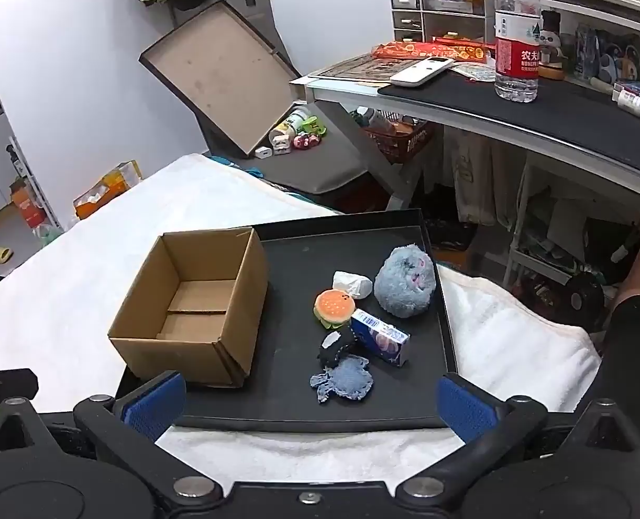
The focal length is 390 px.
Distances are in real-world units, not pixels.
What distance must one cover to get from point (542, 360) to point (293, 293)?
34.8cm

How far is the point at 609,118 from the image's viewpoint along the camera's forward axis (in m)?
0.39

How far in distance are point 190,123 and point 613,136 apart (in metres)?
1.89

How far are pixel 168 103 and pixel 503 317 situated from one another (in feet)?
5.96

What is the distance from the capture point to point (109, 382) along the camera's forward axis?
0.47 meters

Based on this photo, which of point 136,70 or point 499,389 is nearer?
point 499,389

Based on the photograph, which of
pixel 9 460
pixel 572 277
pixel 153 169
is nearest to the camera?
pixel 9 460

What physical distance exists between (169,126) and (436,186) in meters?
1.38

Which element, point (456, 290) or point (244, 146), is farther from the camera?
point (244, 146)

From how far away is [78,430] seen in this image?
7.2 centimetres

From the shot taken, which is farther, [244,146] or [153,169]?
[153,169]

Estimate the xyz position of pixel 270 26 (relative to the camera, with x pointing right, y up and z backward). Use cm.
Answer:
(-15.8, 77.8, -111.8)

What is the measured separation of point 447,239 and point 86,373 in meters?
0.82

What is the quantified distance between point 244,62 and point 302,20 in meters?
0.25

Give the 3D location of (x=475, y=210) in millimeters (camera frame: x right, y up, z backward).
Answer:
(344, 112, -811)

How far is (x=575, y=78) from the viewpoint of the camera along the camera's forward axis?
1.738 ft

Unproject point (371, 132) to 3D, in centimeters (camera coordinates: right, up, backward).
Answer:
(11.0, 27.0, -79.0)

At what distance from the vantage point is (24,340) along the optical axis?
55.9 cm

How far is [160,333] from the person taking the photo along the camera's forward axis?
1.680 ft

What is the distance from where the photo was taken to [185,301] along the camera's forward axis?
1.811ft

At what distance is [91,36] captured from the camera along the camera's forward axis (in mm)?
1309

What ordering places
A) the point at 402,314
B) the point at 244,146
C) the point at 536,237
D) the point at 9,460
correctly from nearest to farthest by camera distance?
the point at 9,460 → the point at 402,314 → the point at 536,237 → the point at 244,146

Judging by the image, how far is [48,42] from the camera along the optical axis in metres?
1.18
